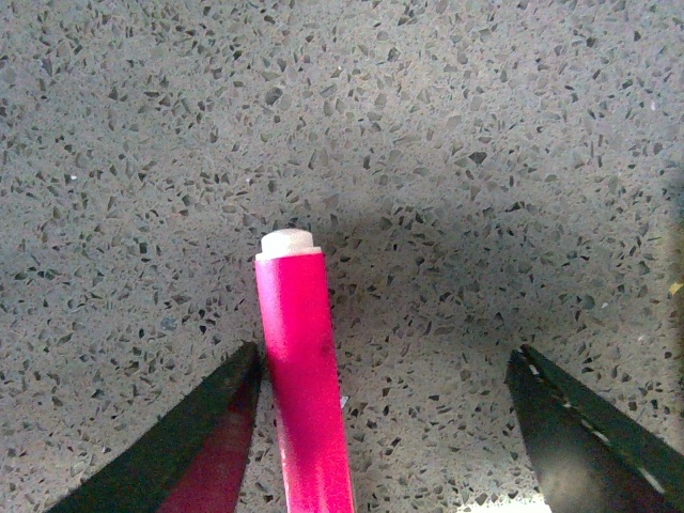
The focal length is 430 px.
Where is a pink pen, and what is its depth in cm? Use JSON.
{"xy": [291, 266], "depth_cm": 9.0}
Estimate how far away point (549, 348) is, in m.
0.102
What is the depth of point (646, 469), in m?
0.061
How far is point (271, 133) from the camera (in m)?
0.104
